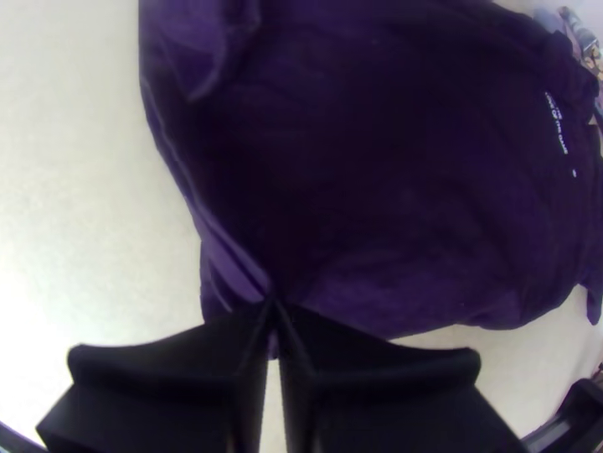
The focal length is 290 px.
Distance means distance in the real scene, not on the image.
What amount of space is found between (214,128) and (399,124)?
115mm

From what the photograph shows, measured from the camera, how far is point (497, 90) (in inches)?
7.89

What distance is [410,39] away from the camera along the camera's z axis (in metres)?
0.182

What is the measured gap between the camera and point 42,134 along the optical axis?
0.119 meters

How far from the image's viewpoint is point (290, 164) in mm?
154

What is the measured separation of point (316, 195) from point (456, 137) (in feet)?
0.395

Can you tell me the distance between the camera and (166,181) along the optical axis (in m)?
0.137

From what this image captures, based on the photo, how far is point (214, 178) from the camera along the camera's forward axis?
0.140m

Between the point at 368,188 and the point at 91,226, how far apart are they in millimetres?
156

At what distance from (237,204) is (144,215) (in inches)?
1.94

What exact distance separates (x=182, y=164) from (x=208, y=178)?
0.016 meters

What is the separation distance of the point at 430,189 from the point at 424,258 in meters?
0.045

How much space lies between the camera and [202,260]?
136mm

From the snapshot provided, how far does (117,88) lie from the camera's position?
135mm

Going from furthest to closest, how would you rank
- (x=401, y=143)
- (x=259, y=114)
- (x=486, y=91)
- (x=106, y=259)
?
(x=486, y=91) > (x=401, y=143) > (x=259, y=114) > (x=106, y=259)

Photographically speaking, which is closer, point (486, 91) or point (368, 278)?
point (368, 278)

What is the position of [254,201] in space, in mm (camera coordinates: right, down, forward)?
(-24, -13, 145)

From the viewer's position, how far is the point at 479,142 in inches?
7.38

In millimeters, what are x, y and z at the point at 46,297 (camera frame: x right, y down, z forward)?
(-142, 40, 111)

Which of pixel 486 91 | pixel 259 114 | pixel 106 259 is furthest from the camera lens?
pixel 486 91

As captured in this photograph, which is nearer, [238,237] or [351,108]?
[238,237]

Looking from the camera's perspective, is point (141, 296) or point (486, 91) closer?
point (141, 296)

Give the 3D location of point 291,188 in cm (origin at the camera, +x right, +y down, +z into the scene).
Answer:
(-0.5, -2.0, 15.2)
